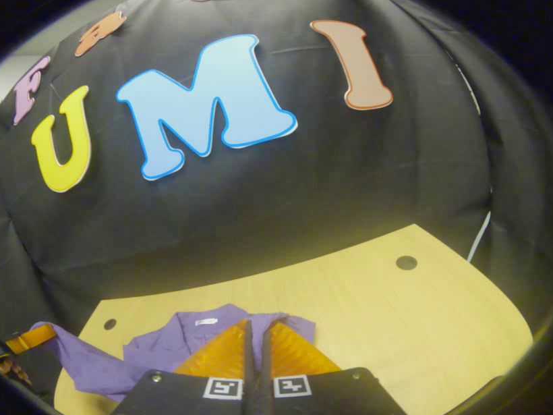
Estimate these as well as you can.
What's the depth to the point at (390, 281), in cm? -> ~37.4 centimeters.
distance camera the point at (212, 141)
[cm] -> ~38.8 centimeters.
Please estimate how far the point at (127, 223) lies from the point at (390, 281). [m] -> ~0.612 meters.
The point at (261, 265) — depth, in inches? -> ~20.2 inches.
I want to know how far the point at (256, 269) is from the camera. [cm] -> ~51.7 centimeters.
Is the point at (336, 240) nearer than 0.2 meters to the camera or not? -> No.
